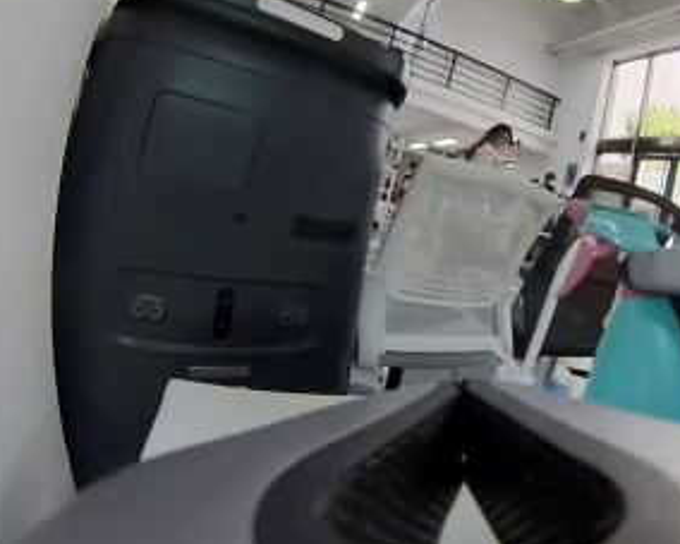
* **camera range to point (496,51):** 524 centimeters
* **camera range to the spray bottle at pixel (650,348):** 16 centimeters
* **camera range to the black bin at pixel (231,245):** 57 centimeters
